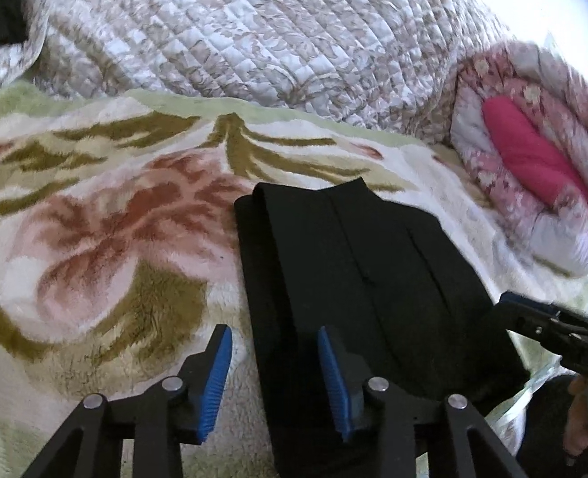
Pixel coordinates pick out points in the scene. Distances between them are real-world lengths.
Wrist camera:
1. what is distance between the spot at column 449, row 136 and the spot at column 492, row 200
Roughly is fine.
approx 21 centimetres
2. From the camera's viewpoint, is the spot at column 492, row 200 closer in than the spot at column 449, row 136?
yep
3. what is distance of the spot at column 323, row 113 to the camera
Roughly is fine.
The spot at column 323, row 113 sits about 47 centimetres away.
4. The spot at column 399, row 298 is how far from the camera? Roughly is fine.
16 centimetres, roughly.
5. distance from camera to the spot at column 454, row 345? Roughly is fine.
The spot at column 454, row 345 sits about 14 centimetres away.
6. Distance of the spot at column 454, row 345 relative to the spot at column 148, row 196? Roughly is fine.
Straight line: 25 centimetres.
